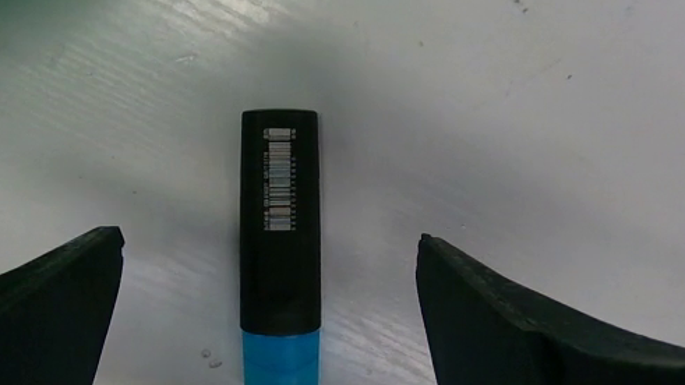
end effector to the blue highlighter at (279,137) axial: 4 cm.
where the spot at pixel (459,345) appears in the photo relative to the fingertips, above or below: Below.
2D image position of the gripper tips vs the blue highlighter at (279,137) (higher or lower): Lower.
